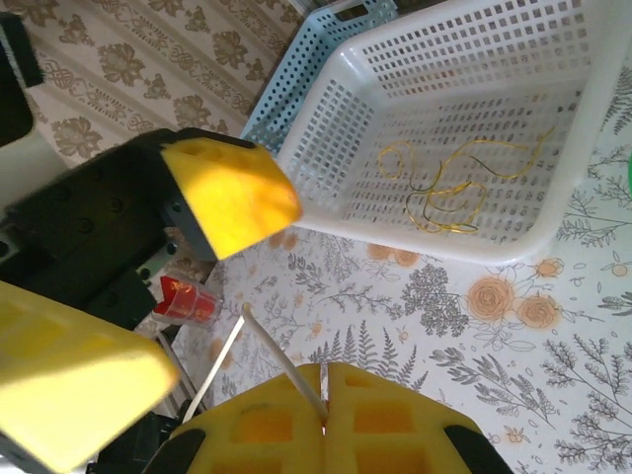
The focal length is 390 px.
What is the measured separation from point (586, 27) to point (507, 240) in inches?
7.63

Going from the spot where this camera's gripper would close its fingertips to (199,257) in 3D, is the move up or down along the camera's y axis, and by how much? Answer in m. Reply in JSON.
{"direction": "up", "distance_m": 0.026}

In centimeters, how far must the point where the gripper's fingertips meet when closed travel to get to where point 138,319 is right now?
10.9

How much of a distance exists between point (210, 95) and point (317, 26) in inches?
9.24

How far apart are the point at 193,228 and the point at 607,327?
293mm

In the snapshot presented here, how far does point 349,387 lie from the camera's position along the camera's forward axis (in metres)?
0.08

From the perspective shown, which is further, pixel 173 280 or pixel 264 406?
pixel 173 280

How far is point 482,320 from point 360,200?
230 mm

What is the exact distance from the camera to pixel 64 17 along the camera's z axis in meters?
0.57

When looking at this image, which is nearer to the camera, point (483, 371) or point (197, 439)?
point (197, 439)

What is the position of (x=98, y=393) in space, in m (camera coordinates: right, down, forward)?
(-0.049, 0.035, 0.085)

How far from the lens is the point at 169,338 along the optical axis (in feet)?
2.44

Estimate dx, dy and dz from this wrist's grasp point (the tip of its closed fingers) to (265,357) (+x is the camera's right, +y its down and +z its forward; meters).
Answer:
(-0.074, 0.128, 0.426)

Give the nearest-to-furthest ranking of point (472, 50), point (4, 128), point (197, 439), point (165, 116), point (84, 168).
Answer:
point (197, 439), point (4, 128), point (84, 168), point (472, 50), point (165, 116)

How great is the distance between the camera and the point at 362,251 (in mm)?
477

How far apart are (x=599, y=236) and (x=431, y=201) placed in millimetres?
164

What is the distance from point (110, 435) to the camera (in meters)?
0.09

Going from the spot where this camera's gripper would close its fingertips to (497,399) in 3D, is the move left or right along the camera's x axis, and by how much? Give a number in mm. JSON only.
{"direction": "right", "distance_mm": 142}

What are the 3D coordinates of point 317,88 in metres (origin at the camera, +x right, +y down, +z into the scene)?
(-0.002, -0.199, 0.516)

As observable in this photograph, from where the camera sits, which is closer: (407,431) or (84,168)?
(407,431)

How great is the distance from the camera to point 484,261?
25.0 centimetres

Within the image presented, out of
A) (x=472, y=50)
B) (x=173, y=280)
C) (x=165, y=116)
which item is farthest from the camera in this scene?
(x=165, y=116)

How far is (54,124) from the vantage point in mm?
597

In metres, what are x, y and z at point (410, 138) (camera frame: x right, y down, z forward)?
(0.117, -0.126, 0.495)

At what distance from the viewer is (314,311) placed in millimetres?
492

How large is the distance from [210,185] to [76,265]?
0.06 meters

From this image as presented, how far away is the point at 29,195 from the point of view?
0.449 feet
